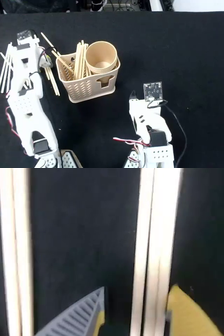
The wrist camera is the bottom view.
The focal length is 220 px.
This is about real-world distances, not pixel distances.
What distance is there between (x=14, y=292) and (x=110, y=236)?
7.1 centimetres

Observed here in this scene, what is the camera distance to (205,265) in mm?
125

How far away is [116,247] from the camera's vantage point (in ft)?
0.42

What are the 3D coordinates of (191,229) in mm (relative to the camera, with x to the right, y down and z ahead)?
(44, -12, 121)

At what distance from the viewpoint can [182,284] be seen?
0.425 feet

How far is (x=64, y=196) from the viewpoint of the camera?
0.12m

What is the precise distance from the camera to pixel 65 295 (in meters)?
0.14

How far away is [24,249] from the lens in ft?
0.43

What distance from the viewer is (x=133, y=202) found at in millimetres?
121

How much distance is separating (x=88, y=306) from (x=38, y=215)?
58 millimetres

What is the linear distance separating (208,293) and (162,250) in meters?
0.04

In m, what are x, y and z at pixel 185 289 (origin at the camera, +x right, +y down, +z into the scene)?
(0.044, 0.022, 0.131)

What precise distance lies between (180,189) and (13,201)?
90 mm

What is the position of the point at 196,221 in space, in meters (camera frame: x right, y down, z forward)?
(0.046, -0.017, 0.119)

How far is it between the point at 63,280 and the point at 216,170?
0.340 ft

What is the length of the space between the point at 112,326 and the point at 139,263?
0.05m

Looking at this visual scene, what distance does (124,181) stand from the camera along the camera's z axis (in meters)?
0.12

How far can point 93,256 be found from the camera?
13.0 centimetres
